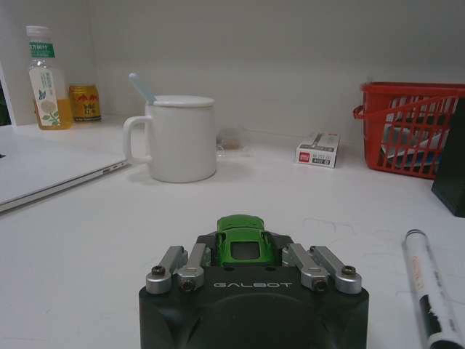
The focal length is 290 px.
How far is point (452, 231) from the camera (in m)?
0.25
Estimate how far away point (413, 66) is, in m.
0.47
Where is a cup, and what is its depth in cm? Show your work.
Location: (178, 123)
Edges: (123, 138), (215, 138)
Size in pixels = 215 - 123 = 92 px
Actual size ≈ 10.8 cm
Distance from the camera = focal length · actual size / size in pixels = 290 · 10.8 / 92 = 34.0 cm
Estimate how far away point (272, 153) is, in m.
0.48
